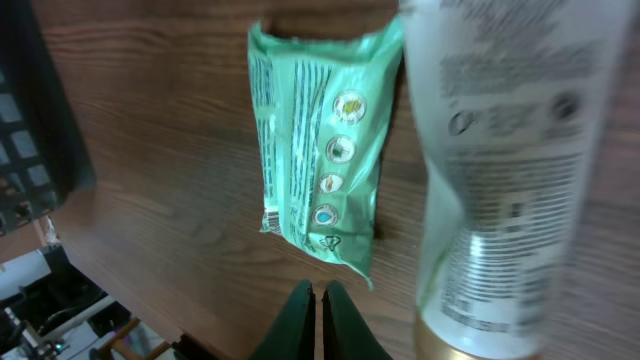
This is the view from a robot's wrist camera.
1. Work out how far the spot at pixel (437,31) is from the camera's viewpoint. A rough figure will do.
Approx. 3 inches
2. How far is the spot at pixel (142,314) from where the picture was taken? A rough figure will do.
Approx. 19 inches
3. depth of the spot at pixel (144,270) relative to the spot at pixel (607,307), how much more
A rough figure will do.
Approx. 11 inches
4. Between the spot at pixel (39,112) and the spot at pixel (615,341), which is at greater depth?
The spot at pixel (39,112)
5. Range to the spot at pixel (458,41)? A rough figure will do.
Approx. 3 inches
